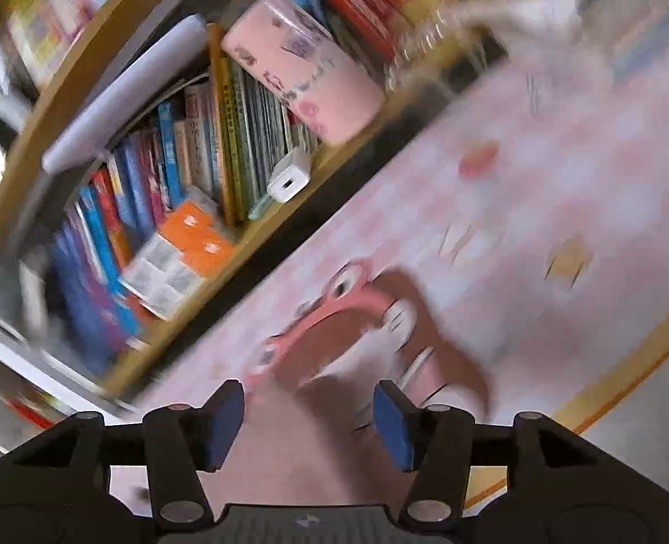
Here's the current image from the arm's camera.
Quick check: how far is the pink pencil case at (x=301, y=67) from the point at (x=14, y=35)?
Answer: Estimated: 394 mm.
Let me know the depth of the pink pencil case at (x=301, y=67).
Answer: Around 386 mm.
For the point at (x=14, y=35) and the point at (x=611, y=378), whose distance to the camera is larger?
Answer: the point at (x=14, y=35)
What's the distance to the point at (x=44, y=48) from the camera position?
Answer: It's 377 mm away.
